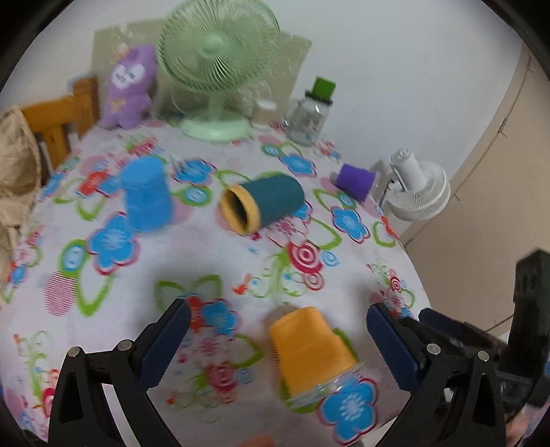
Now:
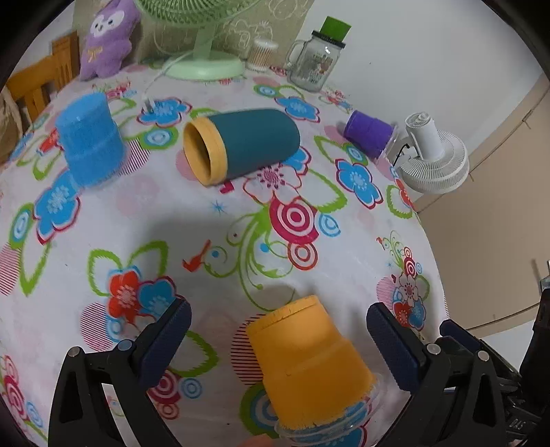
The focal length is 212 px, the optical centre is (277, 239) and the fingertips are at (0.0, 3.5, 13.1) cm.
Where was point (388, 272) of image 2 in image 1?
[377, 288]
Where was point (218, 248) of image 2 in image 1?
[256, 278]
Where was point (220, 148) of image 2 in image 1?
[255, 210]
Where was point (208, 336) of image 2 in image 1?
[254, 337]
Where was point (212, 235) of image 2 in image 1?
[250, 269]
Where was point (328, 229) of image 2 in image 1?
[330, 261]
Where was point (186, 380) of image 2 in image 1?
[240, 370]
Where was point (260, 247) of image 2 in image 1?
[283, 276]
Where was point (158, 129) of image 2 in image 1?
[193, 188]
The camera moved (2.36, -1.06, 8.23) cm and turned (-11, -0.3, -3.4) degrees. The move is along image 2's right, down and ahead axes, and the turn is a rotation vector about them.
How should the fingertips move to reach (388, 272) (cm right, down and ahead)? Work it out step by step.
Same point in image 1: (377, 288)
Lens distortion: too large to triangulate
Depth by eye ≈ 21.8 cm
Right of the camera ≈ 12.9 cm
Down from the camera ≈ 3.7 cm
Offset = (right, down, depth) − fingertips = (12.9, 3.7, 21.8) − (0.0, 3.5, 13.1) = (12.9, 0.2, 8.7) cm
Would closing now pinch that exact spot? no
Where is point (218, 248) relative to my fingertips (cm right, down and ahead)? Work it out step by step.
Same point in image 1: (256, 278)
Lens distortion: small
Without the rotation = (256, 278) rotated by (11, 0.3, 3.4) degrees = (256, 236)
Disparity in x = 256 − 218 = 38 px
Pixels from centre = 256 − 277 = -21 px
Depth = (focal length × move right − pixels from centre × move ahead) / disparity = (212 × 2.36 − (-21) × 8.23) / 38 = (500.32 − (-172.83)) / 38 = 673.15 / 38 = 17.7 cm
Right of the camera ≈ -5.1 cm
Down from the camera ≈ 0.7 cm
Offset = (right, down, depth) − fingertips = (-5.1, 0.7, 17.7) − (0.0, 3.5, 13.1) = (-5.1, -2.8, 4.6) cm
Would closing now pinch that exact spot? no
